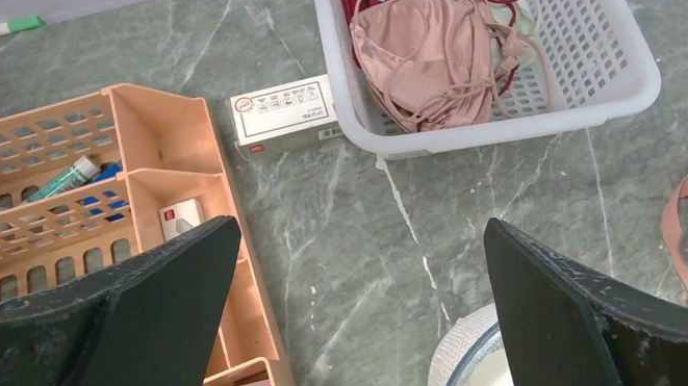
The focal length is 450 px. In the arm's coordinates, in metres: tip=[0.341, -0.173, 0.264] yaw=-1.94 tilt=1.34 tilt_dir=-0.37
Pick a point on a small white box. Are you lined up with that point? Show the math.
Small white box: pixel (185, 209)
Spot straight below the gripper: (366, 328)
Gap right in the picture: about -0.151 m
Gap up in the picture: about 0.084 m
Picture right, in the arm's axes = (cos(yaw), sin(yaw)) = (cos(-1.94), sin(-1.94)) = (-0.361, -0.933)
Picture up, in the arm's axes = (-sin(yaw), cos(yaw)) = (0.933, -0.361)
Move = gap right * picture right + gap up * picture up = -0.151 * (-0.361, -0.933) + 0.084 * (0.933, -0.361) = (0.133, 0.111) m
Target = tip + move = (0.341, -0.173) + (0.133, 0.111) = (0.474, -0.062) m
Distance to move = sqrt(0.133^2 + 0.111^2) = 0.173 m
Lined up (within 0.02 m)? 0.173 >= 0.02, so no
